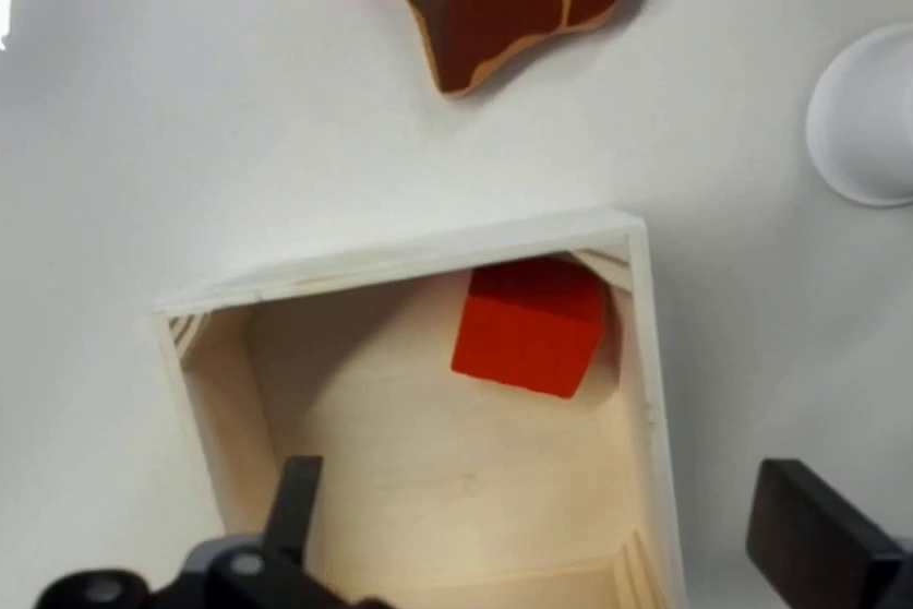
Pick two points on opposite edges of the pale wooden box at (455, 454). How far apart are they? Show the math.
True size ~ 13.0 cm
Edge pixels: (198, 485), (666, 430)
Size in the image = sqrt((666 - 198)**2 + (485 - 430)**2) = 471 px
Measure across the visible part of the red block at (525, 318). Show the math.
True size ~ 4.0 cm
Edge pixels: (465, 304), (601, 336)
Size in the image = sqrt((601 - 465)**2 + (336 - 304)**2) = 140 px
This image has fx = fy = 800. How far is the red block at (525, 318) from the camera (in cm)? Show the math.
Distance = focal length * true size / size in the image = 800 * 4.0 / 140 = 22.9 cm
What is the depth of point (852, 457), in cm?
26.6
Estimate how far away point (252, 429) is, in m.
0.27
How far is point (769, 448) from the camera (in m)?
0.27
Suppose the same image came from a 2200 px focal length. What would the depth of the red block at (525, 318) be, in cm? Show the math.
Distance = focal length * true size / size in the image = 2200 * 4.0 / 140 = 62.9 cm
